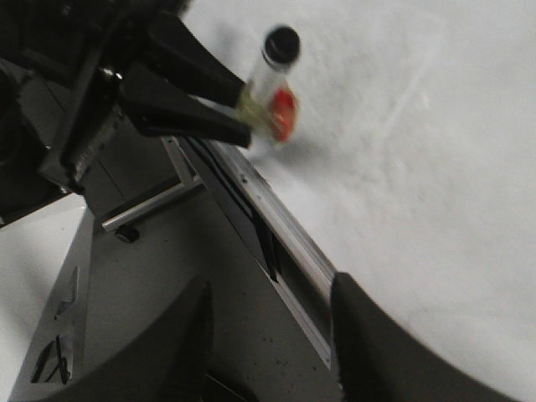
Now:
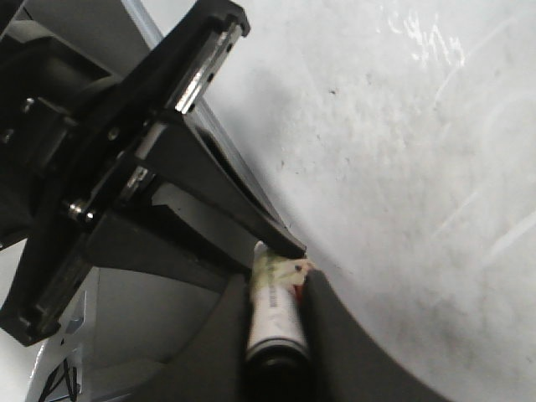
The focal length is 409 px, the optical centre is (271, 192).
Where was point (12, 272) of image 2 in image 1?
[9, 247]
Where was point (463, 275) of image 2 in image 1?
[374, 155]
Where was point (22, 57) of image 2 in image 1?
out of view
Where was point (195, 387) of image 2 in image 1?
on the gripper
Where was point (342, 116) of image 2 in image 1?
hidden
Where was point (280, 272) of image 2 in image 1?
moved
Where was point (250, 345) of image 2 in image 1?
on the gripper
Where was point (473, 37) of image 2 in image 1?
out of view
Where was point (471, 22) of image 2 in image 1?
out of view
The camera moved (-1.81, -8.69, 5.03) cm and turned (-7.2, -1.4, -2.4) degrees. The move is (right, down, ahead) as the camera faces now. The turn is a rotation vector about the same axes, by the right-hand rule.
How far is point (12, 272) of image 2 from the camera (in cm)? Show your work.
In image 1: (9, 247)
Lens distortion: small
Corrected for the turn = (9, 247) rotated by (7.2, 1.4, 2.4) degrees = (24, 184)
Parallax in y = 184 - 272 = -88 px
Pixels from centre = 184 - 192 = -8 px
Depth = (focal length · move down - pixels from centre · move ahead) / parallax = (409 · (-8.69) - (-8) · 5.03) / (-88) = (-3554.21 - (-40.24)) / (-88) = -3513.97 / (-88) = 39.9 cm
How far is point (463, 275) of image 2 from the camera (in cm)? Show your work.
In image 1: (374, 155)
Lens distortion: small
Corrected for the turn = (374, 155) rotated by (7.2, 1.4, 2.4) degrees = (389, 107)
Parallax in y = 107 - 275 = -168 px
Pixels from centre = 107 - 192 = -85 px
Depth = (focal length · move down - pixels from centre · move ahead) / parallax = (409 · (-8.69) - (-85) · 5.03) / (-168) = (-3554.21 - (-427.55)) / (-168) = -3126.66 / (-168) = 18.6 cm
